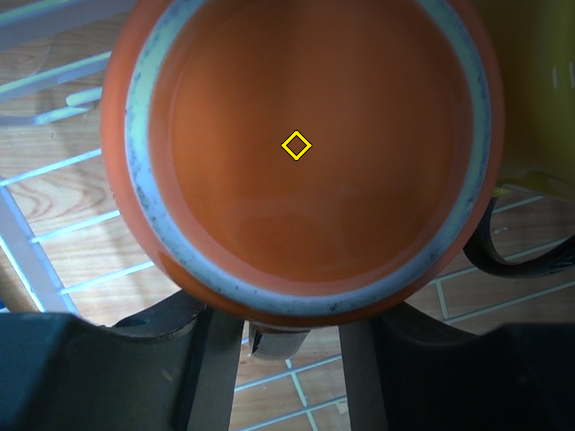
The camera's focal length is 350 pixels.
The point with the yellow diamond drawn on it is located 0.088 m from the end effector's fingertips.
